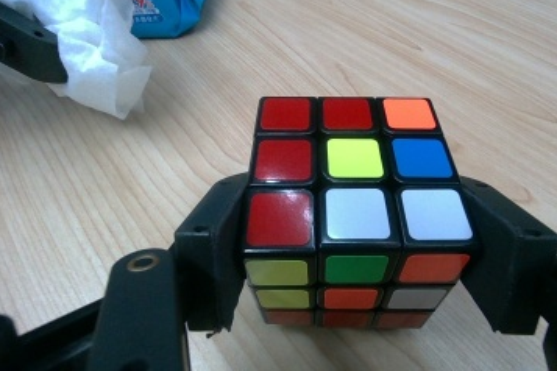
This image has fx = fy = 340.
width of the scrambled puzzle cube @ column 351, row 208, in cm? 4.8 centimetres.
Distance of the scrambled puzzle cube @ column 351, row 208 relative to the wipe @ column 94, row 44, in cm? 14.3 centimetres.
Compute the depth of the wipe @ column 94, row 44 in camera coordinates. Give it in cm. 14.6 centimetres.
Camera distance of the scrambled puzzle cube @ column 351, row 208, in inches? 2.9 inches.
